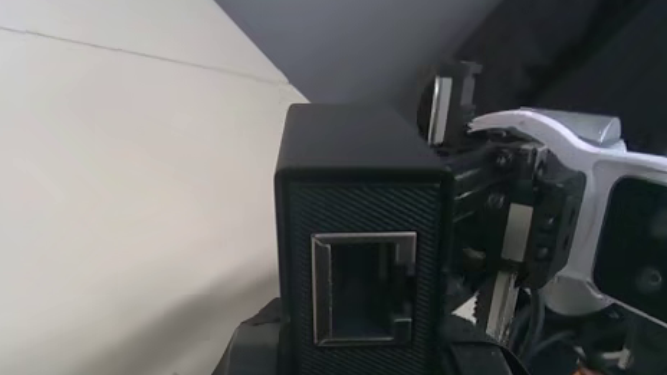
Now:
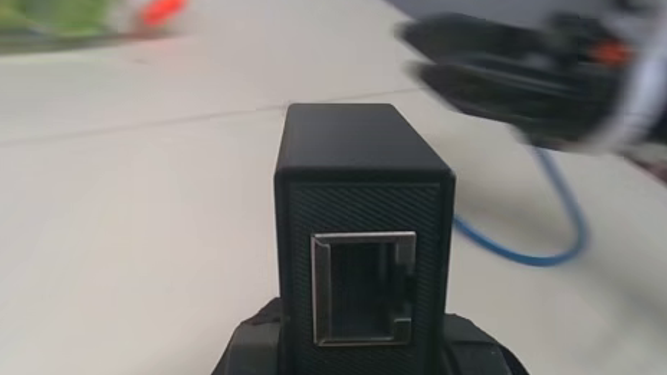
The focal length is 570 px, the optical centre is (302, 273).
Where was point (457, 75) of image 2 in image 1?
moved
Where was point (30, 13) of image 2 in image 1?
out of view
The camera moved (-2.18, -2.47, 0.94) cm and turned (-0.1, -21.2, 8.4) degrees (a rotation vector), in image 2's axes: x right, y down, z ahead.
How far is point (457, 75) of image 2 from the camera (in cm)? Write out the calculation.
Same point in image 1: it moved, so can't triangulate
Depth ≈ 28.7 cm
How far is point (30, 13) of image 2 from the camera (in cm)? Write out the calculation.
Same point in image 1: out of view, so can't triangulate
Depth ≈ 29.6 cm
